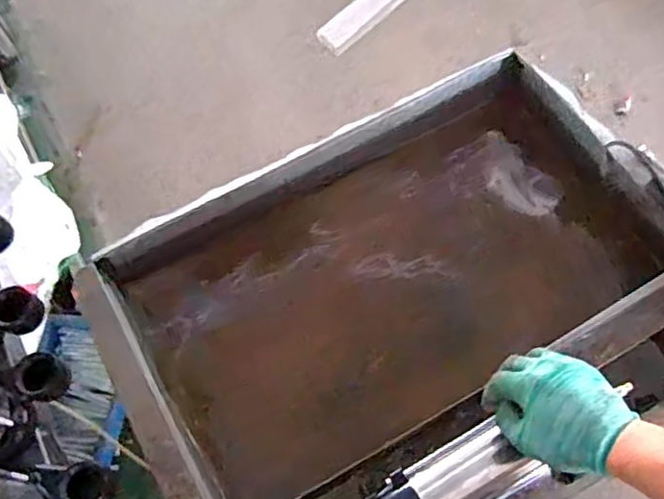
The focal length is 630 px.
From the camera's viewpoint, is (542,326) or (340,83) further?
(340,83)

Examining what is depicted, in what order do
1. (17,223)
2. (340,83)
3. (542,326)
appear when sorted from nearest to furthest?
1. (542,326)
2. (17,223)
3. (340,83)

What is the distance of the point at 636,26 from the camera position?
80.02 inches

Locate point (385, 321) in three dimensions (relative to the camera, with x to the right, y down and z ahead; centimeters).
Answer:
(8.4, 11.2, 93.1)

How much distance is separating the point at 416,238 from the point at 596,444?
1.586 feet

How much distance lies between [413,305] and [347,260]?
4.72 inches

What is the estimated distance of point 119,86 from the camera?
208.9 cm

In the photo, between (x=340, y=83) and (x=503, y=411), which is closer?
(x=503, y=411)

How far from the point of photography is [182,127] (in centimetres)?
202.2

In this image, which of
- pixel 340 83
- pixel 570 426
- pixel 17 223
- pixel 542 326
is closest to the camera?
pixel 570 426

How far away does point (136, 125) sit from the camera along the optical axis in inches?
79.52

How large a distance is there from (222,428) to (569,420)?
1.775 feet

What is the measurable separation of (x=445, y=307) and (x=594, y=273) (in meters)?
0.230

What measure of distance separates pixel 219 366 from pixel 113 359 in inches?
6.65

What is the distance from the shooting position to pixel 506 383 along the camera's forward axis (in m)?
0.569

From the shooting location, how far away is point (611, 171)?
0.880 m

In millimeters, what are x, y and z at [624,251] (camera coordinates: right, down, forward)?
(435, 6, 908)

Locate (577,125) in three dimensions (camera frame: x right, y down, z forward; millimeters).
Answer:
(360, -174, 918)

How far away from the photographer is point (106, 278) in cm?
89.0

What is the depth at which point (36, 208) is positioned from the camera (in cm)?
137.8

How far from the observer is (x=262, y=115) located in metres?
2.025

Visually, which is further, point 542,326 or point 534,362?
point 542,326

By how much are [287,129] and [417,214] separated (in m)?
1.098
